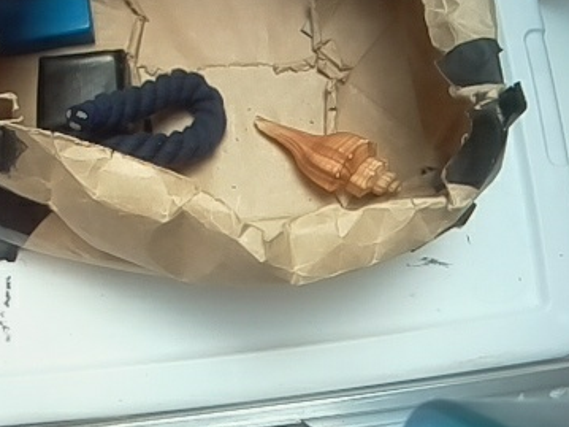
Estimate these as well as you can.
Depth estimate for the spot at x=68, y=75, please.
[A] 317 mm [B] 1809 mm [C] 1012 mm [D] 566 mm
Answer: [A] 317 mm
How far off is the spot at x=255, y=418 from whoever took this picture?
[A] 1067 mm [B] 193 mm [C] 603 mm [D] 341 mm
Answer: [D] 341 mm
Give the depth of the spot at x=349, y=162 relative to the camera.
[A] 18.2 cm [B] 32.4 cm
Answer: [B] 32.4 cm
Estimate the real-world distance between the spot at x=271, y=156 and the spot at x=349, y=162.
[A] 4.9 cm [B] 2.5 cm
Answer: [A] 4.9 cm
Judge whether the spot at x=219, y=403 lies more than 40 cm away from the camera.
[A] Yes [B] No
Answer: [B] No
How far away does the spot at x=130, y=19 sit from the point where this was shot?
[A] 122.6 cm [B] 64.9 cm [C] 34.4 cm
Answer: [C] 34.4 cm
